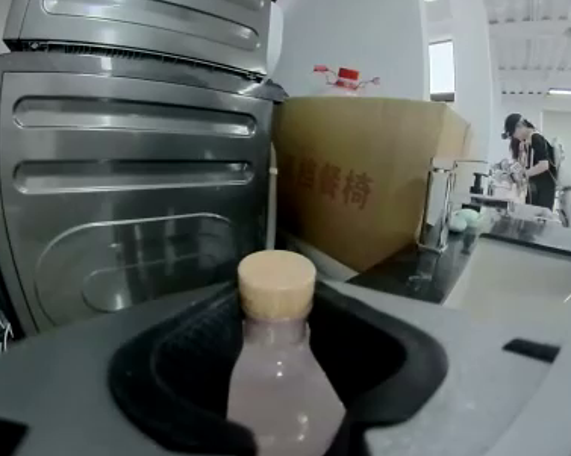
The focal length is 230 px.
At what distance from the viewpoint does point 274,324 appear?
0.098 metres

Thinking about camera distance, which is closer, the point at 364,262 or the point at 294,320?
the point at 294,320

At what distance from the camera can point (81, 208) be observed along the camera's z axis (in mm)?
281

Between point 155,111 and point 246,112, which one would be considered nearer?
point 155,111

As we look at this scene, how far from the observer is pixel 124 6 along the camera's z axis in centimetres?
19.9

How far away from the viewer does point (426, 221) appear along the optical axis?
1.328ft

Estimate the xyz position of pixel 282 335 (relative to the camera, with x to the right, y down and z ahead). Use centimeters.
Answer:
(-0.1, 4.8, 10.1)

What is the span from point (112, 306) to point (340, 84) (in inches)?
31.08

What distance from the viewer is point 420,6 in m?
0.673

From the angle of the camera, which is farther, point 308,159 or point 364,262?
point 308,159

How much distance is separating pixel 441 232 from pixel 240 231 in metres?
0.400

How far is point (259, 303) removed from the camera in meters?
0.093

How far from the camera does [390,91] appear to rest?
937 mm

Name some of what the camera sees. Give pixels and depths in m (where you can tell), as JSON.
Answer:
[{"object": "ribbed steel appliance", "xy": [141, 94], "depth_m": 0.278}, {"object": "bottle", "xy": [282, 390]}]

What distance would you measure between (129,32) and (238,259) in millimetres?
481

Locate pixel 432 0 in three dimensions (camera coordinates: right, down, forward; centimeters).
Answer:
(340.8, -477.6, 297.1)

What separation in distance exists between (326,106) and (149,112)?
1.494 ft

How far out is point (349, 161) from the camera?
1.823ft
